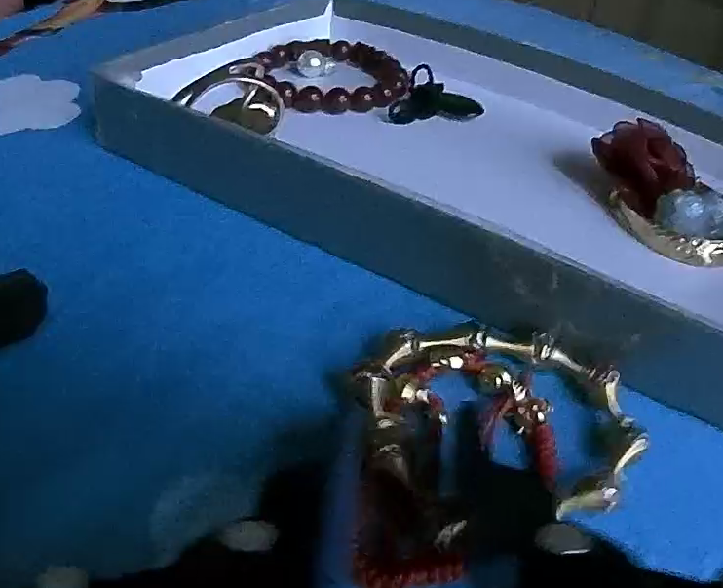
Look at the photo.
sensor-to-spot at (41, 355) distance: 15 cm
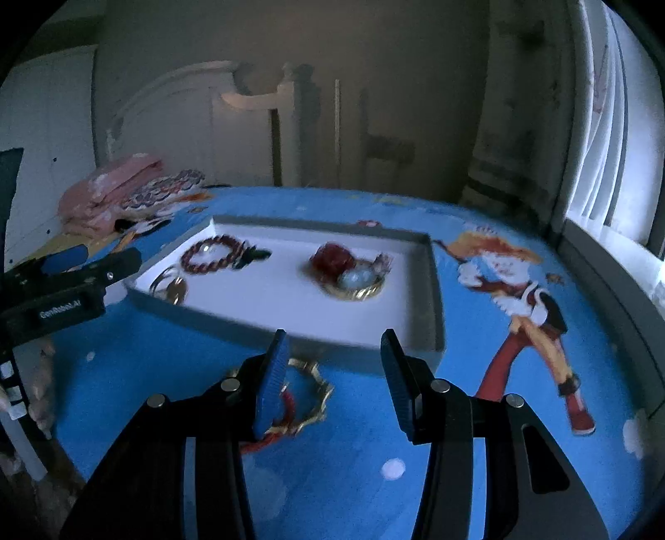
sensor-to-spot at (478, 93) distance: 64 cm
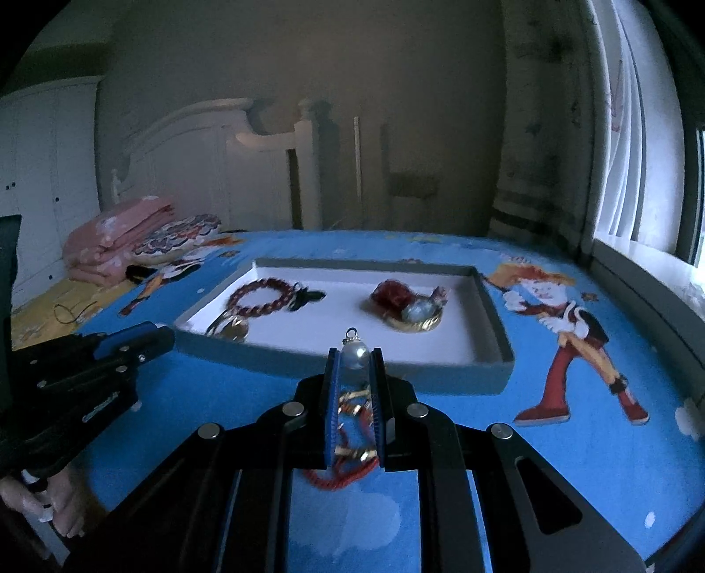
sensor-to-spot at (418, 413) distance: 7 cm
